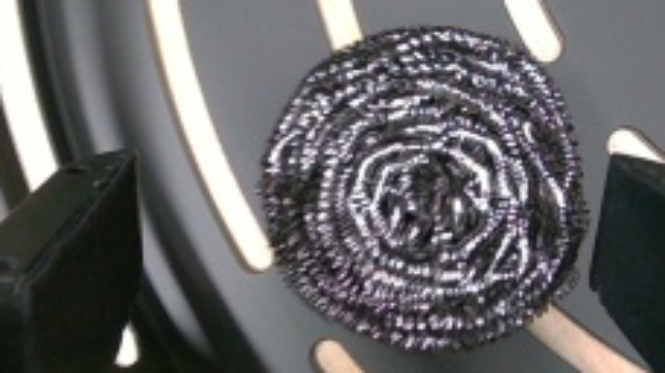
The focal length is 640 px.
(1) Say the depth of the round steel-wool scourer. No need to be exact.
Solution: 10 centimeters.
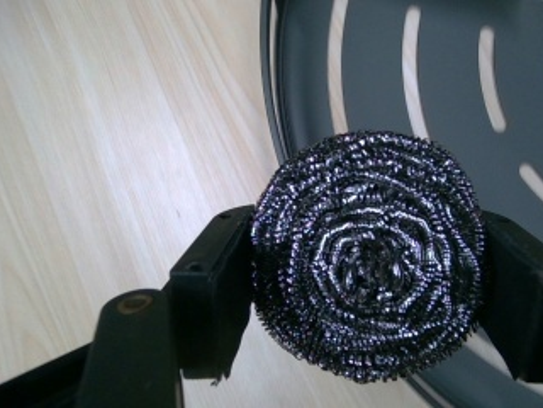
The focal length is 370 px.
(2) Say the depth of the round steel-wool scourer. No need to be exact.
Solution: 7 centimeters.
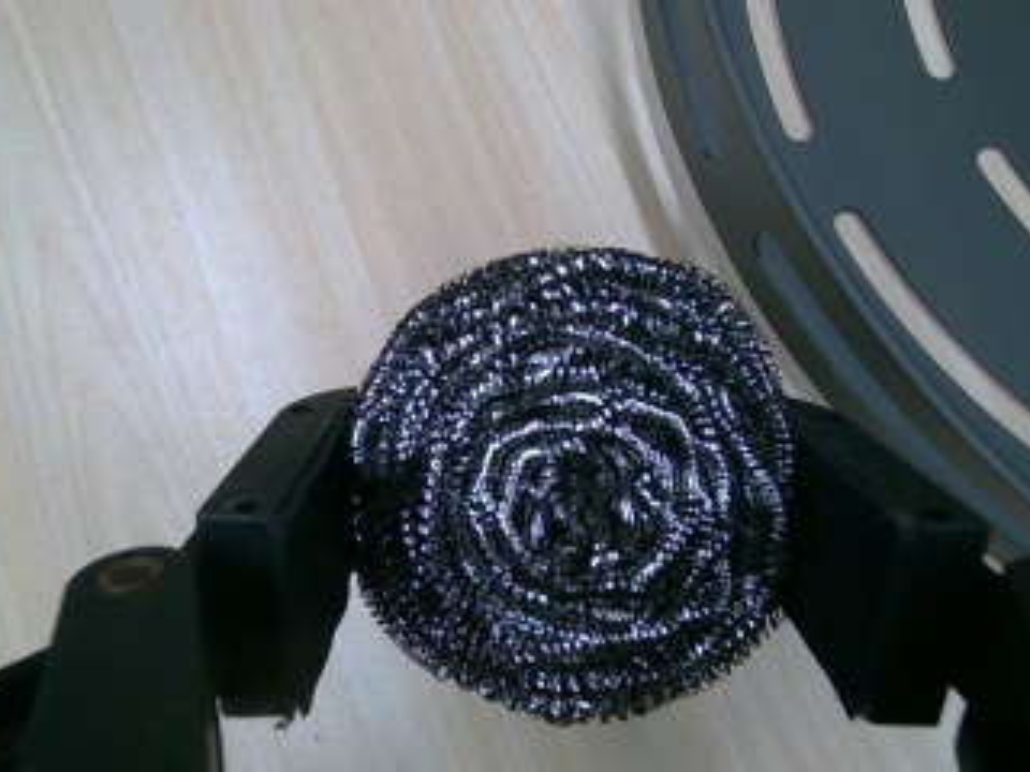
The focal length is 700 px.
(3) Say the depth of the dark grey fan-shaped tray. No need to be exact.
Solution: 17 centimeters.
